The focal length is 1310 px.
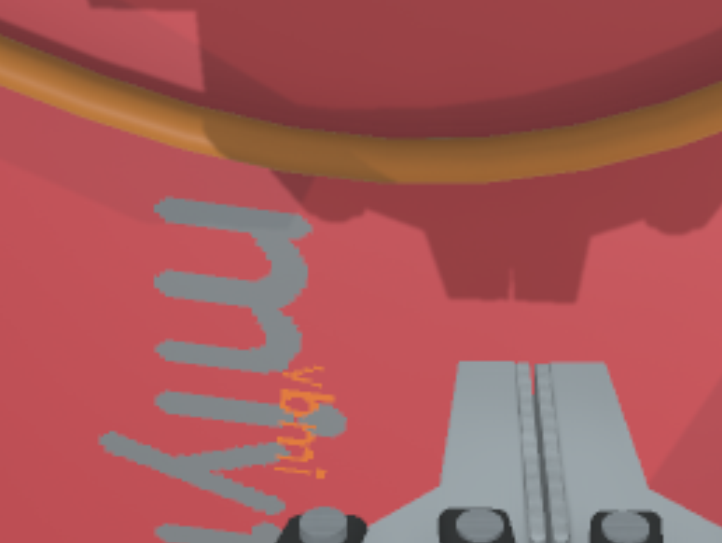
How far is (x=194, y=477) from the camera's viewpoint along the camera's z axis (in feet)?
0.715

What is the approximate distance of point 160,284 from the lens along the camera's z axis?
18.9 centimetres

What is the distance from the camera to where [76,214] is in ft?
0.596

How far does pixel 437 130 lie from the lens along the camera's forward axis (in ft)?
0.547

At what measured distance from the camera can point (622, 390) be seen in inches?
7.69

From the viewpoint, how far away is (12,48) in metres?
0.160
